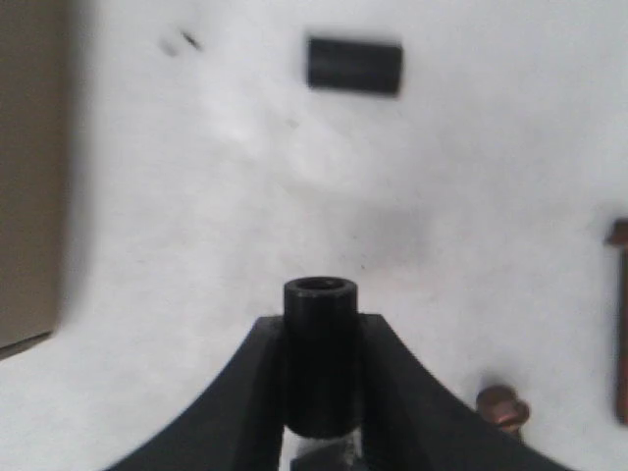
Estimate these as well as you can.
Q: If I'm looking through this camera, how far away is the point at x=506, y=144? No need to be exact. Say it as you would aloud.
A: twenty-two centimetres
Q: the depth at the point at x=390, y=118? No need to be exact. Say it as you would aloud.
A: twenty-two centimetres
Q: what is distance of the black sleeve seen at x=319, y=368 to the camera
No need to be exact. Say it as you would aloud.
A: ten centimetres
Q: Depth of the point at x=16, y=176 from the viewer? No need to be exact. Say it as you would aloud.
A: twenty-one centimetres
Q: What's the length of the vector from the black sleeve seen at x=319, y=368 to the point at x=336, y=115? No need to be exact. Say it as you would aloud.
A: fourteen centimetres
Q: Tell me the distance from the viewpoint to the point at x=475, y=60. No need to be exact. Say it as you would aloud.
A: twenty-two centimetres
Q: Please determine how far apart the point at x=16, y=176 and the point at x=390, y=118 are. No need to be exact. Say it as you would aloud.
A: sixteen centimetres
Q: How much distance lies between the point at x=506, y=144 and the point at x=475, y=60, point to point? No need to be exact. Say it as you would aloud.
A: four centimetres
